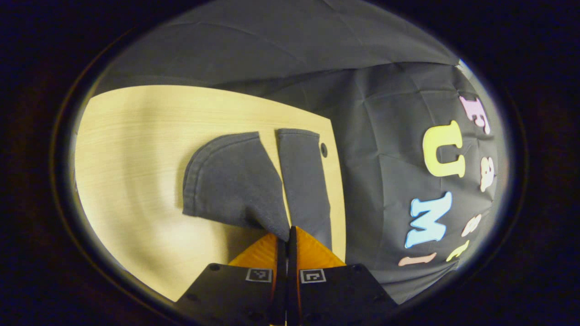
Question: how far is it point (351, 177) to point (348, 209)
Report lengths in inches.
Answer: 9.0 inches

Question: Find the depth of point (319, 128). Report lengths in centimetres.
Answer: 58.6 centimetres

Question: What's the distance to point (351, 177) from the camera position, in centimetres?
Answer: 82.3 centimetres

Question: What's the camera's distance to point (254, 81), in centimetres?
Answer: 87.4 centimetres

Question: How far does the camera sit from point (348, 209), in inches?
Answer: 32.0 inches

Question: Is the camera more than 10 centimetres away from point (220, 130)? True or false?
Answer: true

